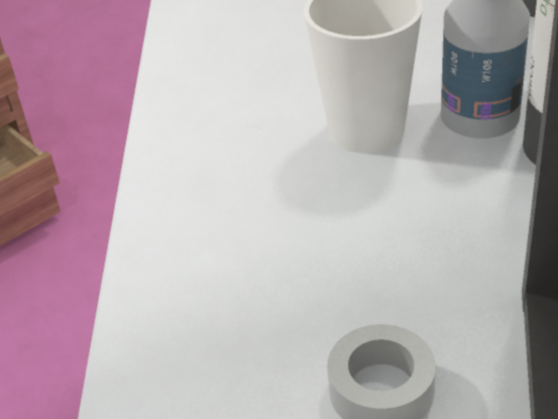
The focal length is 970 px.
Please compare the surface at column 391, row 19 and the surface at column 43, row 75 and say which is nearer to the camera. Answer in JSON.
Answer:
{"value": "surface at column 391, row 19"}
Depth-wise, which is further back, the surface at column 512, row 228 or the surface at column 162, row 87? Answer in JSON.
Answer:
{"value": "surface at column 162, row 87"}
Which is the more faraway one, the surface at column 343, row 280 or the surface at column 136, row 126? Answer in JSON.
Answer:
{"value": "surface at column 136, row 126"}
How far from the surface at column 498, row 228 is the bottle at column 484, row 50? In inches, please. Round it. Answer in JSON.
Answer:
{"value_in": 4}
